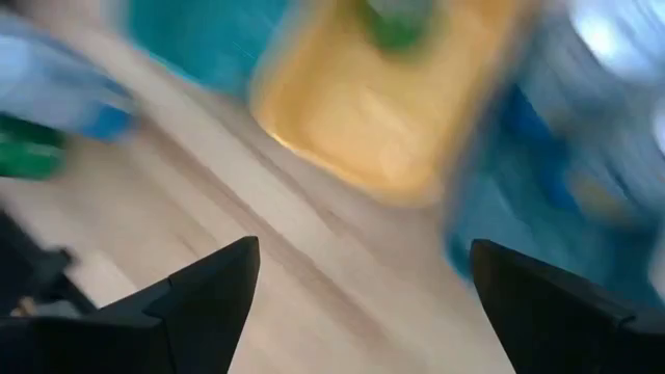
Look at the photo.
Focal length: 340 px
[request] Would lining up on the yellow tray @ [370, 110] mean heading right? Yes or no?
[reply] yes
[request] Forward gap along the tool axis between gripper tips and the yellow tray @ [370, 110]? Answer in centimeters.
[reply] about 21.8 centimeters
